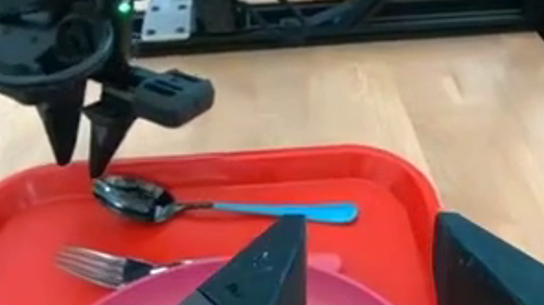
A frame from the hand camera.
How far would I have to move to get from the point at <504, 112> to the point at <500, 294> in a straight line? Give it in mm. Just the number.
524

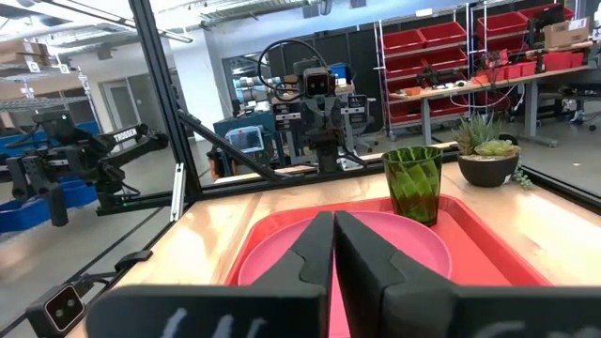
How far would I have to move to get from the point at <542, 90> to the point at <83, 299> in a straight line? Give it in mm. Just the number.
4139

